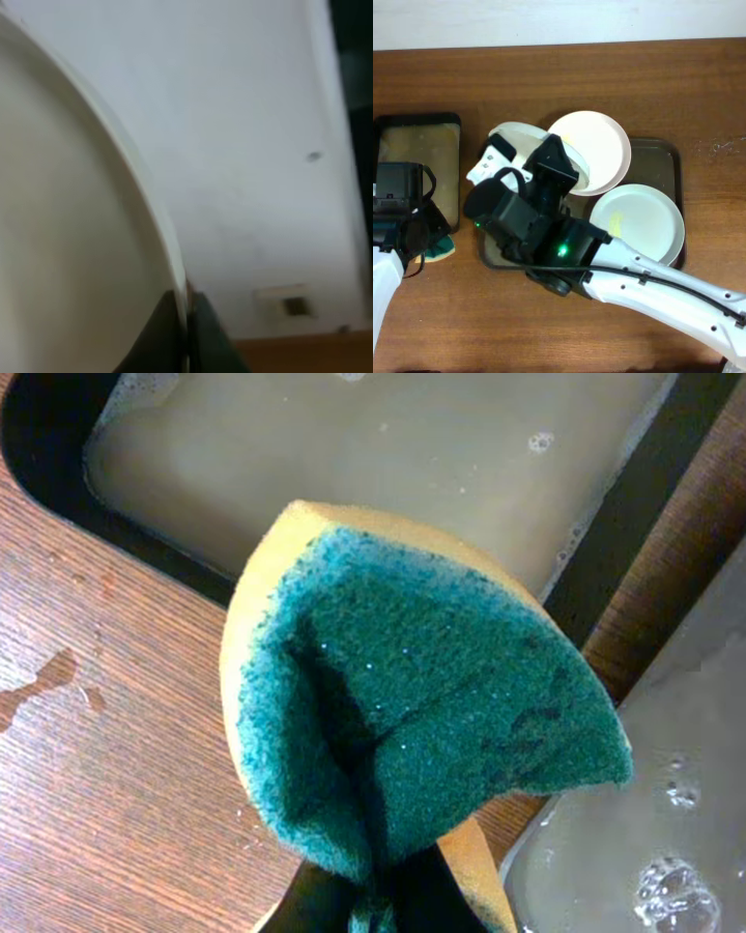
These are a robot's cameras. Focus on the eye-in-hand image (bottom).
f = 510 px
What's the depth of the sponge at (x=409, y=702) in this frame? Reply in plain English.
Relative to the camera, the sponge at (x=409, y=702) sits at a depth of 7.1 cm.

How far is pixel (x=743, y=671) from where the picture was taken? Reply in plain English.
From the viewpoint of this photo, pixel (x=743, y=671) is 21.3 cm away.

What distance separates pixel (x=378, y=436) from the camera? Reply in plain English.
Along the camera's viewing axis, pixel (x=378, y=436) is 19.1 cm out.

distance from camera to pixel (x=237, y=428)? Reply in plain English.
From the viewpoint of this photo, pixel (x=237, y=428) is 18.8 cm away.

depth from camera for pixel (x=534, y=811)
Reply in plain English.
The camera sees pixel (x=534, y=811) at a depth of 21.1 cm.

Estimate the camera's range to pixel (x=230, y=454). Reply in plain English.
Pixel (x=230, y=454) sits 18.8 cm from the camera.

How far does the camera sit from pixel (x=25, y=607)? Reply in plain English.
In camera coordinates, pixel (x=25, y=607) has a depth of 19.0 cm.

